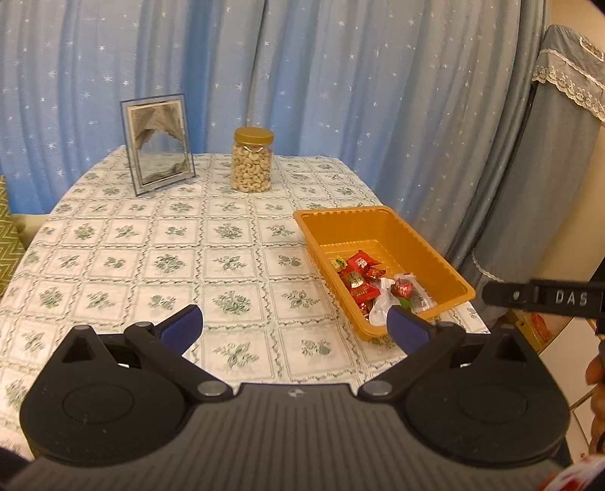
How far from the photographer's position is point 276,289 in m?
0.419

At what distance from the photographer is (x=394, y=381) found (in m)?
0.062

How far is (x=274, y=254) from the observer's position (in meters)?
0.488

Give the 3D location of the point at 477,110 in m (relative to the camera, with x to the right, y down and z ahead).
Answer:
(0.846, -0.598, 1.012)

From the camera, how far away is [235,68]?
2.341ft

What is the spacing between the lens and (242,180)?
644 mm

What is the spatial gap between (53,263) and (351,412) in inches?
21.39

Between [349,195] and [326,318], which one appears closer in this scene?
[326,318]

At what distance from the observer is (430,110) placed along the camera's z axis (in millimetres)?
901

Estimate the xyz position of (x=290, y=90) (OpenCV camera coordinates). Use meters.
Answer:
(-0.017, -0.502, 0.864)

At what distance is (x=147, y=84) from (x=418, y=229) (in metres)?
1.413

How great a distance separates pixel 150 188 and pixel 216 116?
1.160 ft

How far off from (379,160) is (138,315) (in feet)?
3.413

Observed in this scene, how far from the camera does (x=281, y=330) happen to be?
35.9cm

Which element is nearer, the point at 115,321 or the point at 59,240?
the point at 115,321

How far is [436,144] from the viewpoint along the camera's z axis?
110.0 cm

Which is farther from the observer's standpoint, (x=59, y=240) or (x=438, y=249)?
(x=438, y=249)
